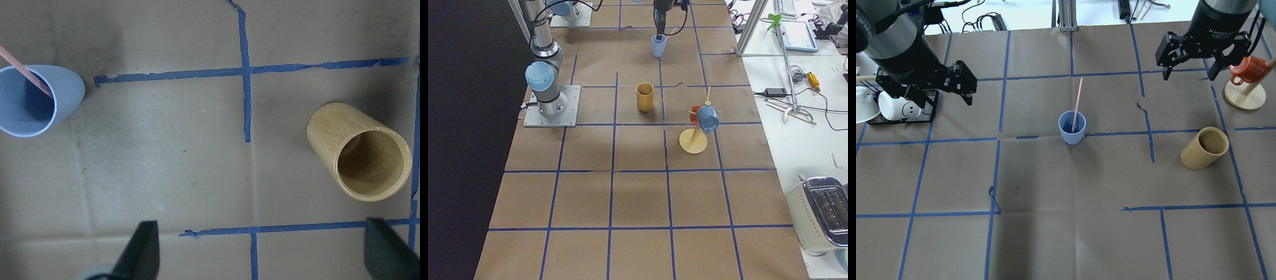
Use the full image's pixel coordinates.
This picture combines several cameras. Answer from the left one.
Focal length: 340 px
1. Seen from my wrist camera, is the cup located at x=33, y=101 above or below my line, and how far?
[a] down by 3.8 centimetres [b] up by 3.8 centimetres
b
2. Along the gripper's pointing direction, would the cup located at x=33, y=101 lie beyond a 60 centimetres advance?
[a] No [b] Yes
a
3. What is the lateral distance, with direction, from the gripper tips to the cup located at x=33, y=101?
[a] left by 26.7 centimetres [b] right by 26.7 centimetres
a
